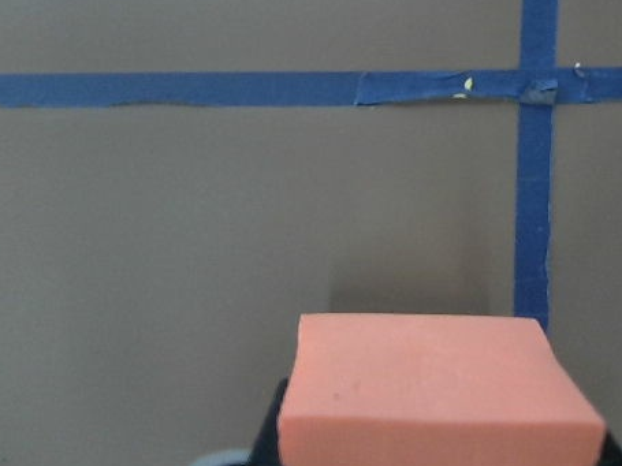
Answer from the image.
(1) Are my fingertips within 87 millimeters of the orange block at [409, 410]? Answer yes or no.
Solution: yes
